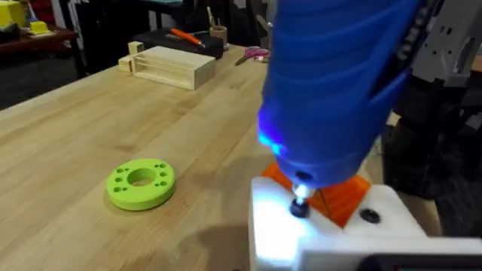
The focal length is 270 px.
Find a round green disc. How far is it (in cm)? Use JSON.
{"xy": [141, 180], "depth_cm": 39.1}
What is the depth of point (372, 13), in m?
0.084
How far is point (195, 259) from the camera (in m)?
0.301
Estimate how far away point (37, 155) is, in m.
0.429
